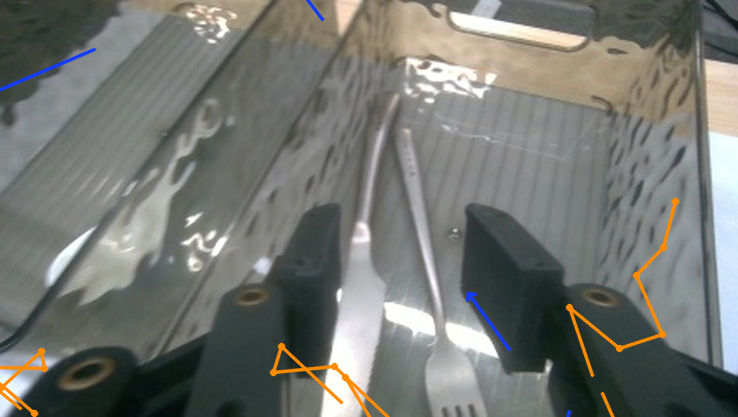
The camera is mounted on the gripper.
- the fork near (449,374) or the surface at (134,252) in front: The surface at (134,252)
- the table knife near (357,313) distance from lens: 19 cm
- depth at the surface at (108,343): 15 cm
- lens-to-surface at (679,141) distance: 16 cm
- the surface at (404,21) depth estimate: 25 cm
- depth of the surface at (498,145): 24 cm
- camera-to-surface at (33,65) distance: 26 cm
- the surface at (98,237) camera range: 13 cm
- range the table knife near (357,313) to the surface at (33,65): 28 cm
